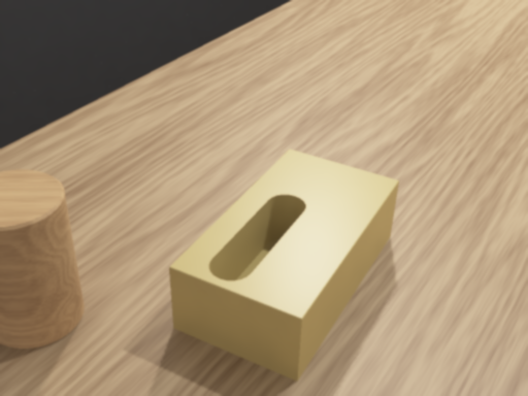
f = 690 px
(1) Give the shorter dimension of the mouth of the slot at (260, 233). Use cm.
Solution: 2.6
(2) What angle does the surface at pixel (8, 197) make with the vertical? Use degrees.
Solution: 90
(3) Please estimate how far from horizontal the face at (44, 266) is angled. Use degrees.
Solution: 90
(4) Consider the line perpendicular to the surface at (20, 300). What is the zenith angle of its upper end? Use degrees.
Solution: 90
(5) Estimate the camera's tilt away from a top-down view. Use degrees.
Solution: 55
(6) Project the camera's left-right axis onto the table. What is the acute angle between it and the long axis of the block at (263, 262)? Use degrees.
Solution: 62
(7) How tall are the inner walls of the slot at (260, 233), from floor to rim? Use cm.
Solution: 3.8
